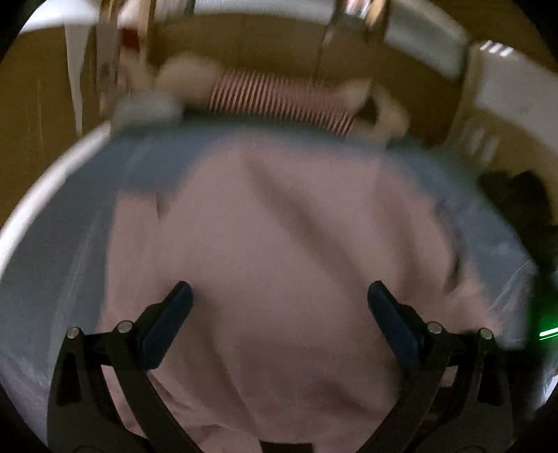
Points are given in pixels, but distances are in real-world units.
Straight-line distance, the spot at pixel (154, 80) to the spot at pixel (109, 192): 54.2 centimeters.
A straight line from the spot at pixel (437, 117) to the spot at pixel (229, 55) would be 127.6 centimeters long.
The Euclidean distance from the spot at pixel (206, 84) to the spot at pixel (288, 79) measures 43.6 centimeters.
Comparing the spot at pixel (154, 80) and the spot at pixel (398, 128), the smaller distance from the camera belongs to the spot at pixel (154, 80).
